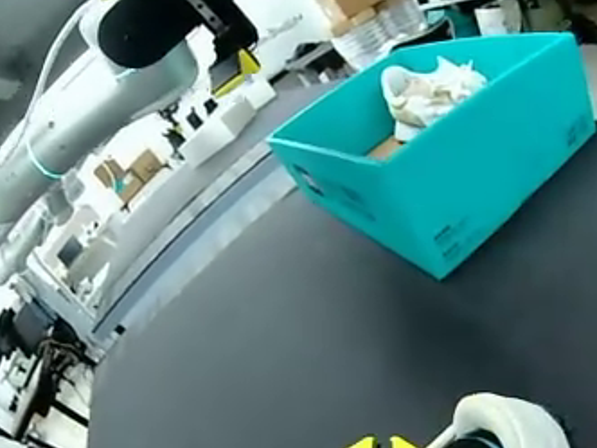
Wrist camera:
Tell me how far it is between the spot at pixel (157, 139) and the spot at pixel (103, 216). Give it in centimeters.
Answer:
about 106.8 cm
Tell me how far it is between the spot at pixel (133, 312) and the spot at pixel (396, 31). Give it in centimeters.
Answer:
about 240.5 cm
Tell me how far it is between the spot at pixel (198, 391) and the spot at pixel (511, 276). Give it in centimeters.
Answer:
about 41.0 cm
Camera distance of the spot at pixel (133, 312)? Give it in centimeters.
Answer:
about 113.3 cm
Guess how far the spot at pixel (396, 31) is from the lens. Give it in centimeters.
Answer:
about 242.0 cm
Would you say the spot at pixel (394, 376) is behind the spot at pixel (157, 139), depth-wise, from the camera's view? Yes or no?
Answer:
no
